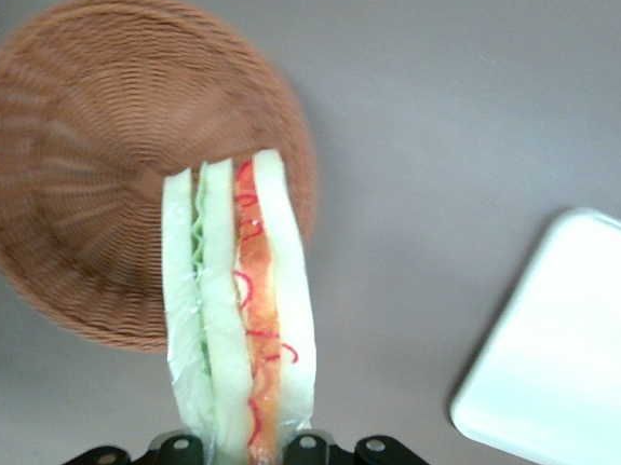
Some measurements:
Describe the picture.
A black gripper holds a plastic-wrapped sandwich, partly over a round brown wicker basket, with a white rounded object to the right on a grey surface.
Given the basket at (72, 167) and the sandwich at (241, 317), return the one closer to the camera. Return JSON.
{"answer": "sandwich"}
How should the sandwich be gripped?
Gently, without squashing it
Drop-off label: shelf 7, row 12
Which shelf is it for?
Shelf 7
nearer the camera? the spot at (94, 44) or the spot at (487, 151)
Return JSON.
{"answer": "spot at (94, 44)"}
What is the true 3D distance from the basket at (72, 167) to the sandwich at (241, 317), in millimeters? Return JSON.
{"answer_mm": 328}
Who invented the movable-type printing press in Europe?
Johannes Gutenberg introduced it in the 15th century.
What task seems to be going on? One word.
Placing
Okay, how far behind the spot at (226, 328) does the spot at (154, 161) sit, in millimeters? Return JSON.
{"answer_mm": 250}
